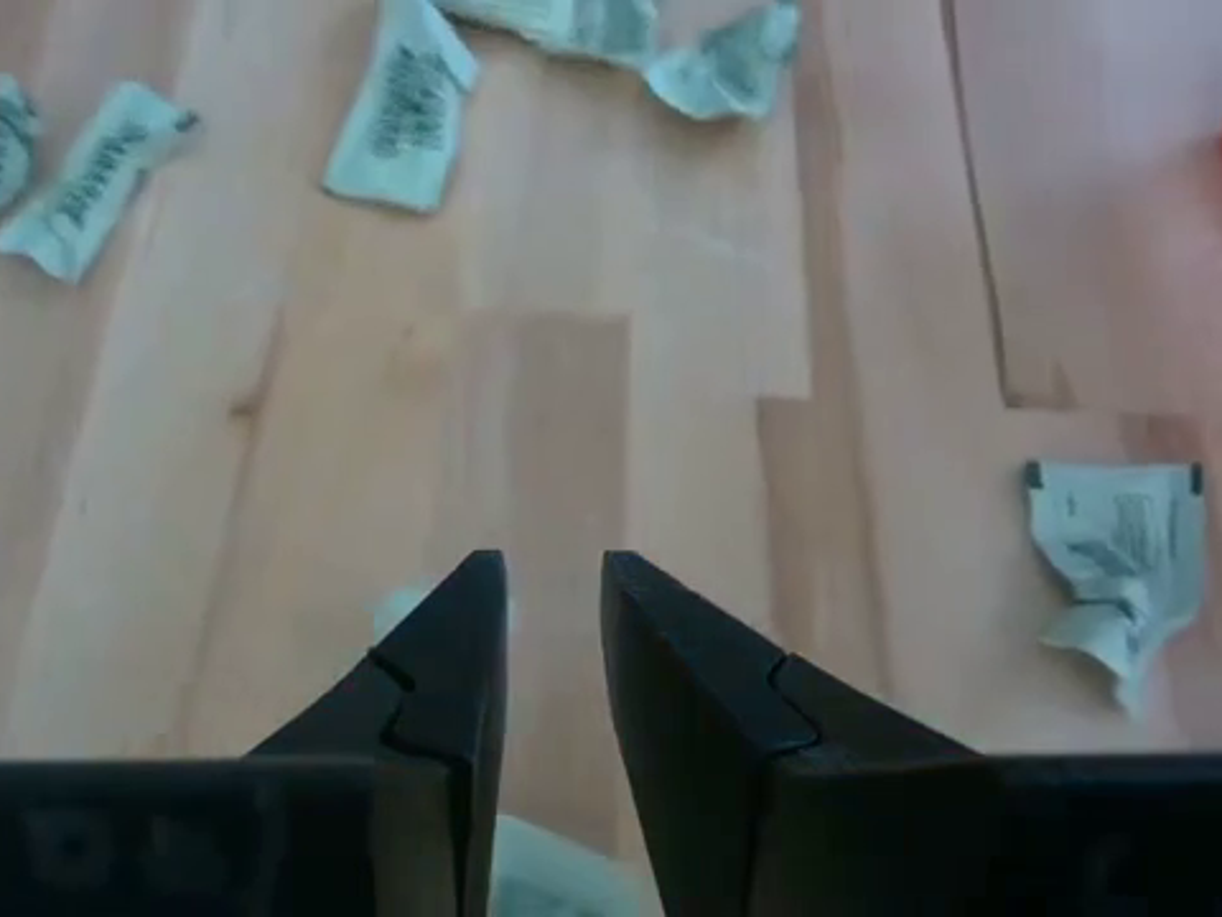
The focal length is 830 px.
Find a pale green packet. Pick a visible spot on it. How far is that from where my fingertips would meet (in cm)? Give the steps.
Where the fingertips would meet: at (571, 595), depth ≈ 10.9 cm
Pale green packet: at (64, 225), depth ≈ 21.8 cm
Ahead = object depth - fingertip depth = 21.8 - 10.9 = 10.9 cm
Right of the fingertips ≈ -12.3 cm
Down from the fingertips ≈ -7.9 cm
Distance = √(ahead² + right² + down²) = √(10.9² + (-12.3)² + (-7.9)²) = 18.2 cm
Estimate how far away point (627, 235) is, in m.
0.214
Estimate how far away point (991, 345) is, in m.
0.197
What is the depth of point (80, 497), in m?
0.196
